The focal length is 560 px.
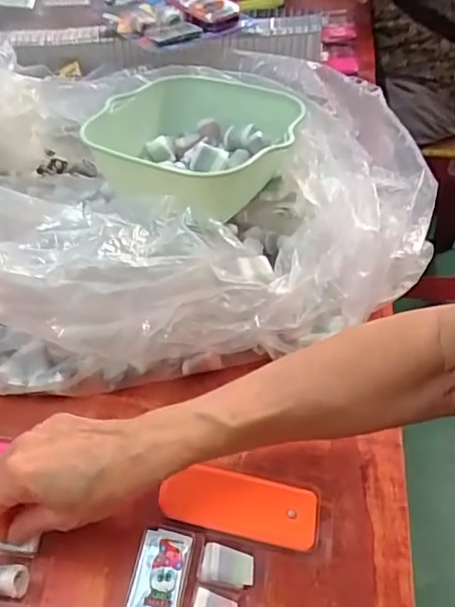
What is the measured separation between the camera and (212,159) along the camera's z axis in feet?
1.655

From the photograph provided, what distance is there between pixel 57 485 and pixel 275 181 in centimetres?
34.6

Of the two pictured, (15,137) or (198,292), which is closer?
(198,292)

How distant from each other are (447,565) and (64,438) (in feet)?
3.156

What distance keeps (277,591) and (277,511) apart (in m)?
0.050

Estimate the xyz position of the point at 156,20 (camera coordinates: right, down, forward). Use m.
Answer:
(-0.080, -0.308, 0.635)

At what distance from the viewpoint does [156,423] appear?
1.073 ft

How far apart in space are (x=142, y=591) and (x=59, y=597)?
57 mm

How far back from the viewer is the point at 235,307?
43.1cm

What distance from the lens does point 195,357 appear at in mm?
453

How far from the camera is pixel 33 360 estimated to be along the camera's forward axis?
439 millimetres

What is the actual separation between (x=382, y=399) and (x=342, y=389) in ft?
0.086

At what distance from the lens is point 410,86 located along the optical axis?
1128 millimetres

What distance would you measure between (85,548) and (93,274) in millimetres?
189

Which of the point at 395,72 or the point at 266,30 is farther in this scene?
the point at 395,72

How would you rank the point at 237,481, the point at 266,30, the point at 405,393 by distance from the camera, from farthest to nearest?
the point at 266,30, the point at 237,481, the point at 405,393

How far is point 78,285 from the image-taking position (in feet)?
1.275

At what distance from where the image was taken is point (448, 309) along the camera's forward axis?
0.366 metres

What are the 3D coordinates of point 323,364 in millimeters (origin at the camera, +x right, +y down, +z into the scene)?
(57, 38, 350)

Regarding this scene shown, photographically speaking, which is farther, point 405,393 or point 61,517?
point 405,393

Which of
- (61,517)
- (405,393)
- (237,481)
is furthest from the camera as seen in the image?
(237,481)

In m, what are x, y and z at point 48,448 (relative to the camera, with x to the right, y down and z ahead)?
(-0.105, 0.086, 0.317)

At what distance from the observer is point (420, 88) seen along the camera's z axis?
3.679 feet
